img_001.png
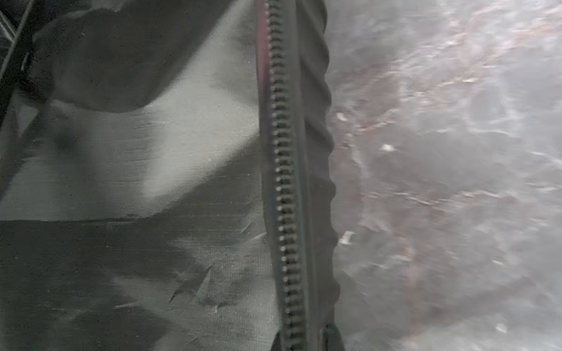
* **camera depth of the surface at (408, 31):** 16 centimetres.
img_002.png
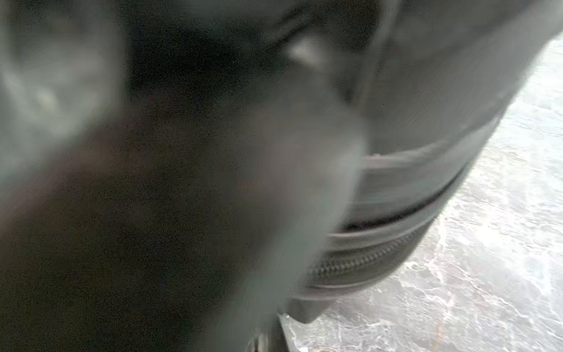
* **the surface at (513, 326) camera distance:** 20 centimetres.
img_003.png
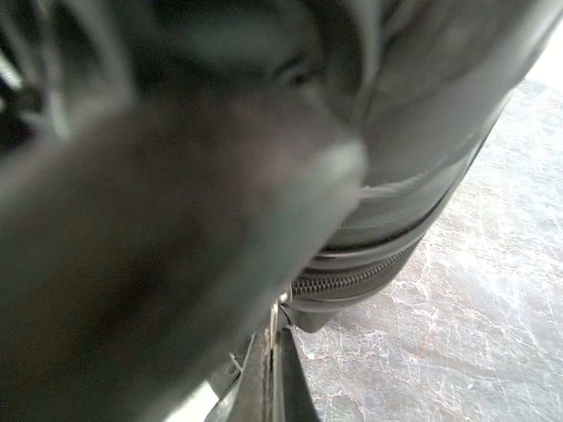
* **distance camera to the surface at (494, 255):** 24 centimetres.
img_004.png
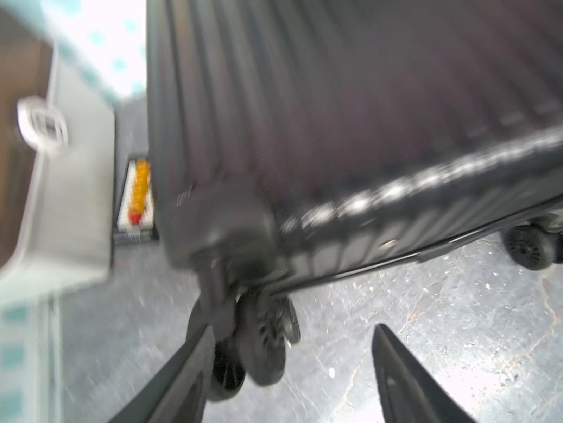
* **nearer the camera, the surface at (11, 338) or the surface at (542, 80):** The surface at (542, 80).
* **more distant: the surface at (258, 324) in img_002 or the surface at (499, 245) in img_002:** The surface at (499, 245) in img_002.
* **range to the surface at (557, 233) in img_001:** 12 centimetres.
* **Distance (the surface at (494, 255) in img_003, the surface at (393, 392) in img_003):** 15 centimetres.
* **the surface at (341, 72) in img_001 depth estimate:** 17 centimetres.
